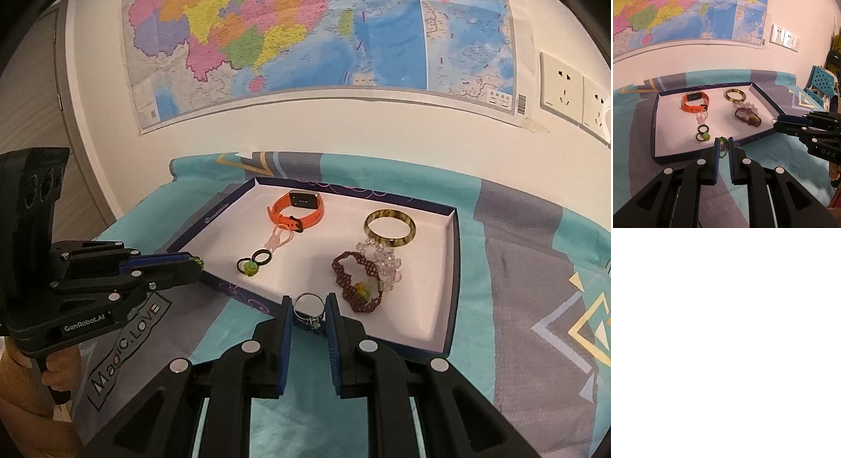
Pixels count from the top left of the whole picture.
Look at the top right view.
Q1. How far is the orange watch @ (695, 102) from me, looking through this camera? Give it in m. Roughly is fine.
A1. 0.27 meters

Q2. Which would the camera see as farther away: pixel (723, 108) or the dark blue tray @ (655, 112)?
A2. pixel (723, 108)

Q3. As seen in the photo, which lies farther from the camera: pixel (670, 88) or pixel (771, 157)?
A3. pixel (670, 88)

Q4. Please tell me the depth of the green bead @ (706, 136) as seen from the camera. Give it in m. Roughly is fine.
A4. 0.20 meters

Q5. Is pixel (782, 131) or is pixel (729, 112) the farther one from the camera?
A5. pixel (729, 112)

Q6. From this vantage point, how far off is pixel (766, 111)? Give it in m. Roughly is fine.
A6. 0.29 meters

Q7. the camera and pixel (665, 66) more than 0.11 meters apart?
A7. yes

